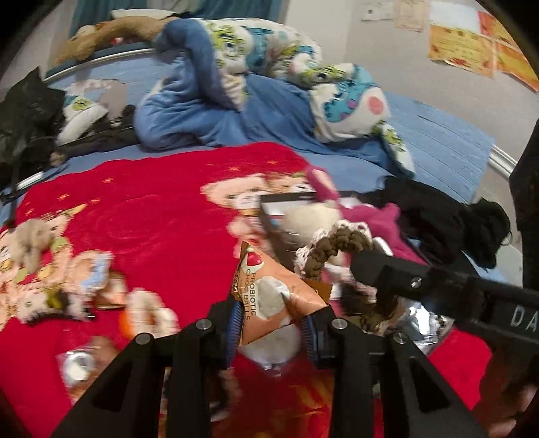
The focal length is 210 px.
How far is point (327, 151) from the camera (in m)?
0.778
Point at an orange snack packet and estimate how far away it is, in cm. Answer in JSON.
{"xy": [274, 295], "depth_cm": 9.1}
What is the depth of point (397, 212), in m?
0.306
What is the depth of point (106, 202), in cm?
32.0
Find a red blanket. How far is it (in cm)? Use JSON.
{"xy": [171, 218], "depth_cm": 31.5}
